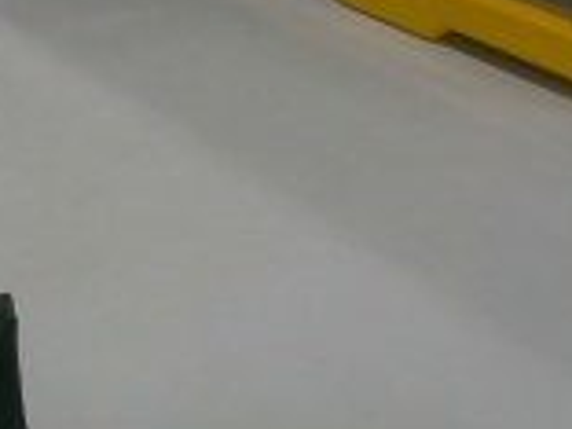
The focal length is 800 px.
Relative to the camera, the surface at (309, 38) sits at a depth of 0.334 m.
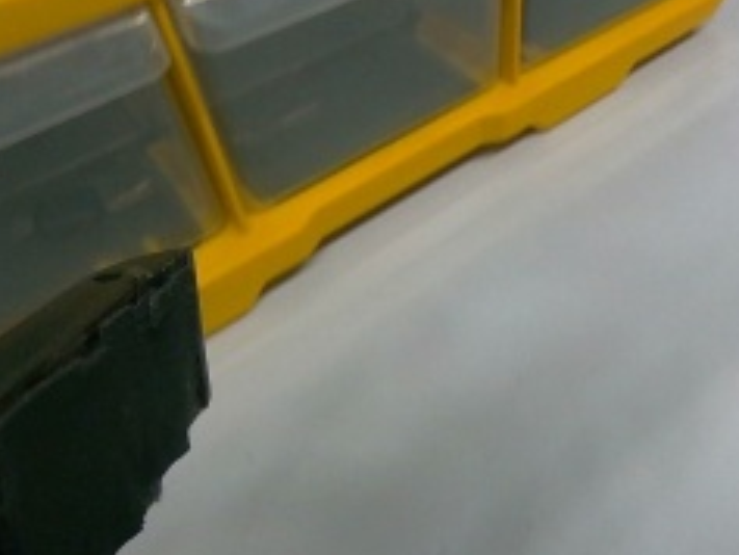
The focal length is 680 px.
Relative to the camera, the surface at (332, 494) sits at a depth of 0.196 m.
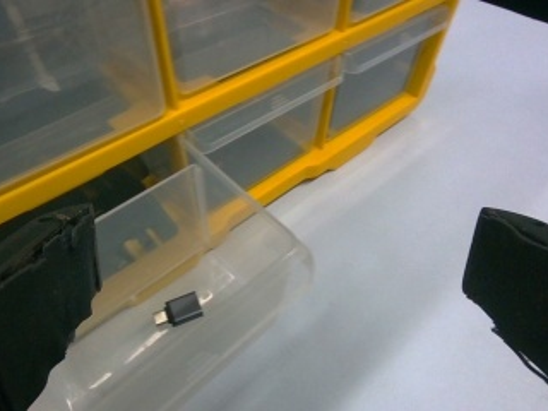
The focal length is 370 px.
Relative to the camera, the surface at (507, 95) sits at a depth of 0.406 m.
